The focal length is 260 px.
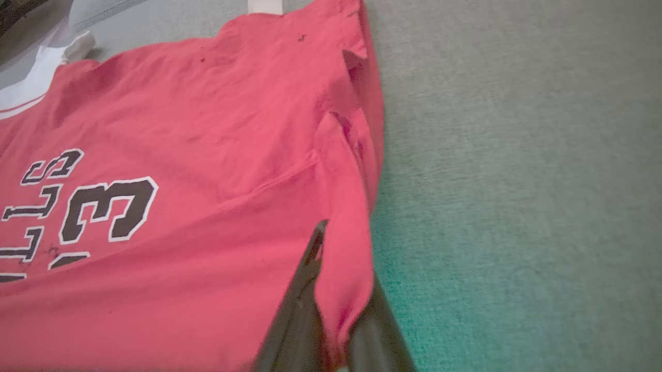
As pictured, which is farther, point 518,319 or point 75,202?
point 75,202

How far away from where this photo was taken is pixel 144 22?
0.854ft

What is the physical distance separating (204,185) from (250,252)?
5.0 cm

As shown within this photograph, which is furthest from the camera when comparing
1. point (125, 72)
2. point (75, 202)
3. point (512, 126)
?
point (125, 72)

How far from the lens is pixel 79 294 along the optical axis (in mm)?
139

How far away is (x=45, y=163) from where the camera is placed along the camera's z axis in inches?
7.50

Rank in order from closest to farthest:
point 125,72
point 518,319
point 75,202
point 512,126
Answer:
1. point 518,319
2. point 512,126
3. point 75,202
4. point 125,72

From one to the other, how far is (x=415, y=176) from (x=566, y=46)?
4.94 inches

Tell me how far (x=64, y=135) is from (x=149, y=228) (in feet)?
0.469

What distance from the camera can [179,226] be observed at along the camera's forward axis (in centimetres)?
13.6

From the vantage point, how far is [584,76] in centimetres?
13.5

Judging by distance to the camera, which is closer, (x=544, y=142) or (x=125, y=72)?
(x=544, y=142)

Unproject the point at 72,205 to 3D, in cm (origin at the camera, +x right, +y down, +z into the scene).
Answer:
(-17.8, -0.1, 16.8)

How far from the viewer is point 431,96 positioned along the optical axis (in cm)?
14.8

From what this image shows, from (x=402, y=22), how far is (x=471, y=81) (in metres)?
0.070

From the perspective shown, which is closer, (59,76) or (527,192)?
(527,192)

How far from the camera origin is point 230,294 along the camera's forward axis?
0.402 ft

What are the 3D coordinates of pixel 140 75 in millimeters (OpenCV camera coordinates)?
(-148, -102, 192)

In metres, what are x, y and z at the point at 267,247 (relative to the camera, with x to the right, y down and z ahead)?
(-0.031, 0.020, 0.125)

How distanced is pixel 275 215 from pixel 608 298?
155mm

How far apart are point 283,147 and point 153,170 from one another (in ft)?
0.298

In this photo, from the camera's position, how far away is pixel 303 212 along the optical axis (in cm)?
12.0

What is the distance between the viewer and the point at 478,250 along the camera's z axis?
0.121m
